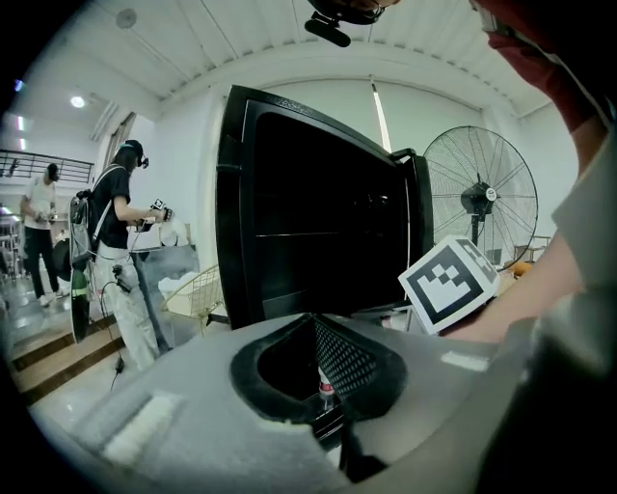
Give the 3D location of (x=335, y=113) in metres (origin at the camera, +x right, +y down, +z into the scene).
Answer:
(0.231, -1.239, 1.101)

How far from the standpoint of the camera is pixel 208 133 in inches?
43.53

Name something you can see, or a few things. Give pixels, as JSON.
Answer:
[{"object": "standing fan", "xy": [480, 197]}, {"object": "wire basket", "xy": [197, 294]}]

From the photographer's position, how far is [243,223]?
0.12 meters

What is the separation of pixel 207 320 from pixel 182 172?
153.4 cm

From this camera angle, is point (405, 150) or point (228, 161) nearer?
point (228, 161)

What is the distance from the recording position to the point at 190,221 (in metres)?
1.13

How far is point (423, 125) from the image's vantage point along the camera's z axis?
1019mm

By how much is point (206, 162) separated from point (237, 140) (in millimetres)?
1589

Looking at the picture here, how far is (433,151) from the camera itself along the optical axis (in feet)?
1.81

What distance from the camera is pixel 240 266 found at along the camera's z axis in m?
0.12

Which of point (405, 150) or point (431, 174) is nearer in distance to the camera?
point (405, 150)

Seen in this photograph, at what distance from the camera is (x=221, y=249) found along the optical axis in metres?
0.12

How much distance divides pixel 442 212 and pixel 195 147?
6.756 ft

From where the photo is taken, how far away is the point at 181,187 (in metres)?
1.11

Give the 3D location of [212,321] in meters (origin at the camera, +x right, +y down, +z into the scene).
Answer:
(-1.008, 0.808, 1.221)

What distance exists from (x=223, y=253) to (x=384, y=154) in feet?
1.07

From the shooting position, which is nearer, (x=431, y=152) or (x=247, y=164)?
(x=247, y=164)
